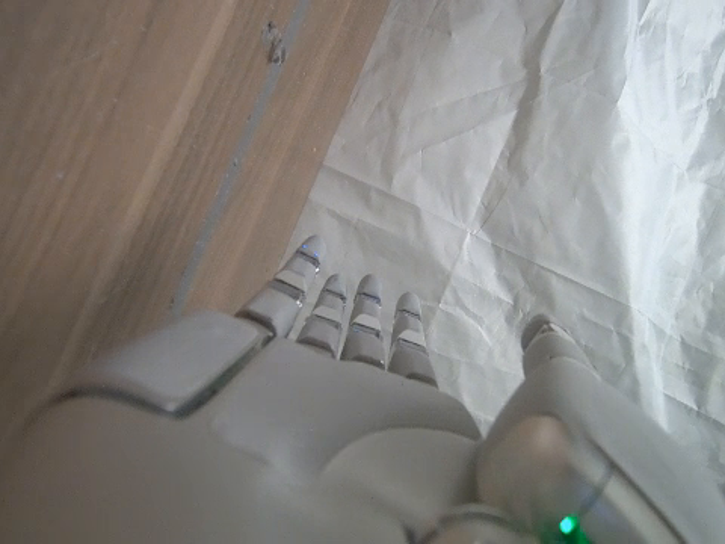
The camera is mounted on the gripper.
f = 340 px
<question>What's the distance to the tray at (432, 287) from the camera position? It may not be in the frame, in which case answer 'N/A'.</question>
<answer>N/A</answer>
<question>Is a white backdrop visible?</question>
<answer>yes</answer>
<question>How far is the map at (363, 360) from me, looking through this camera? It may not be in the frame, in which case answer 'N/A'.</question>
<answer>N/A</answer>
